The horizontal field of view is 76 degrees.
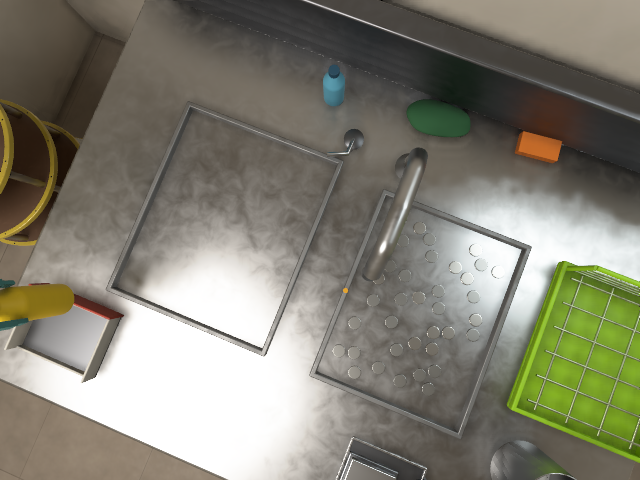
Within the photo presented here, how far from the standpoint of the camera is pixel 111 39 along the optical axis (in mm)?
2353

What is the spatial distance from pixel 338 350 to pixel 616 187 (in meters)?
1.066

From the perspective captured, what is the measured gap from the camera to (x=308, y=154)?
4.562ft

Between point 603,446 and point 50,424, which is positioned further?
point 50,424

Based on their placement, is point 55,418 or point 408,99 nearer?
point 408,99

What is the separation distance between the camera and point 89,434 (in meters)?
2.178

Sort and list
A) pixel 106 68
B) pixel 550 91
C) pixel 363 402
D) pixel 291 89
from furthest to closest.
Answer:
pixel 106 68
pixel 291 89
pixel 363 402
pixel 550 91

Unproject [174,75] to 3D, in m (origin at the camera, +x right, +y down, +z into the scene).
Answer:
(-0.511, -0.578, 1.431)

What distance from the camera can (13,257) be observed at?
2269 mm

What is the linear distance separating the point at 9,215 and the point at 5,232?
68 millimetres

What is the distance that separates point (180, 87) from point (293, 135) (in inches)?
17.13

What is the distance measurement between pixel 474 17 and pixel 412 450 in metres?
1.297

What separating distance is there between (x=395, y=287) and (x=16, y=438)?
225.0 cm

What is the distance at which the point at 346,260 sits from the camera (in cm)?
136.0

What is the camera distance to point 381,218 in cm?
136.8

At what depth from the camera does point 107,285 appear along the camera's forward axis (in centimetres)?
135.0

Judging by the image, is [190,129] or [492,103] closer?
[492,103]

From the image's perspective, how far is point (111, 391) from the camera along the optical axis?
4.431ft

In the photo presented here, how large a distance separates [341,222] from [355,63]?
539mm

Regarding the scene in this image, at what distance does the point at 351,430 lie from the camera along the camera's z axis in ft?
4.317

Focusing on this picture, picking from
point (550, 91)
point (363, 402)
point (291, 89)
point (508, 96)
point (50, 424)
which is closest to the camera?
point (550, 91)

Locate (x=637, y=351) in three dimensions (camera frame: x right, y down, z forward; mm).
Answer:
(1005, 353, 1290)

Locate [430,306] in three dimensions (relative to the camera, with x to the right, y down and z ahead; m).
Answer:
(0.363, 0.219, 1.339)
